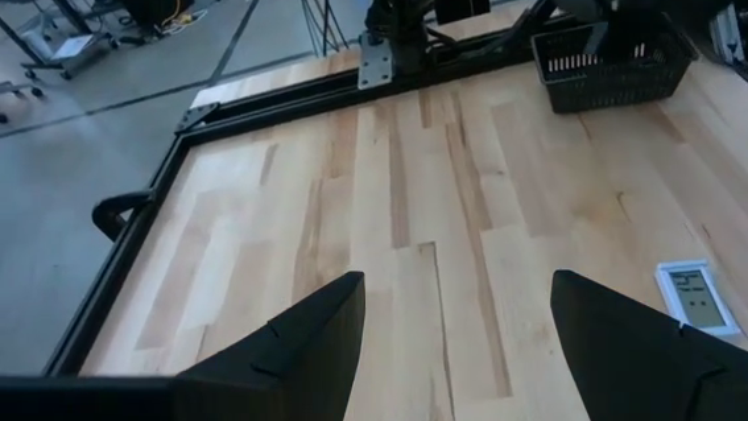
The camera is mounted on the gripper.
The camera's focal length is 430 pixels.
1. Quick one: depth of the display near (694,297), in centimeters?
Roughly 30.5 cm.
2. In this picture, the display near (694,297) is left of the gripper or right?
Right.
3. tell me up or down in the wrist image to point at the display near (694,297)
Down.
